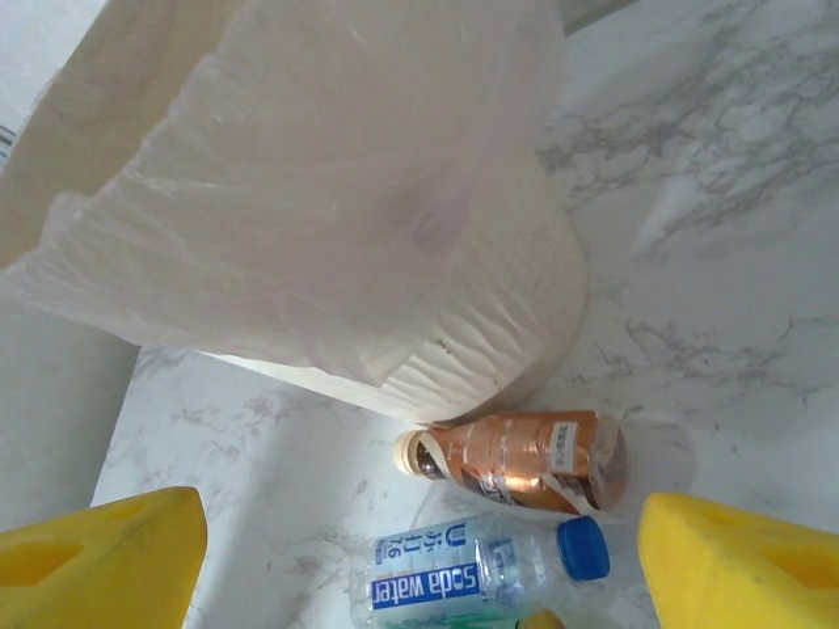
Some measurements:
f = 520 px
<question>If the box drawn around the copper-brown bottle at (557, 459) is expanded until it covers the thin plastic liner too, which vertical edge of the box stays where it was, the right or left one?</question>
<answer>right</answer>
<question>Want the thin plastic liner closer to the image centre? Push it from which side, right or left?</question>
<answer>left</answer>
<question>Moving sideways, through which edge could the copper-brown bottle at (557, 459) leave the frame after the shorter trip: right or left?</question>
<answer>right</answer>
<question>Assuming they are the same real size, which would fill less of this camera's frame, the thin plastic liner or the copper-brown bottle at (557, 459)?</question>
<answer>the copper-brown bottle</answer>
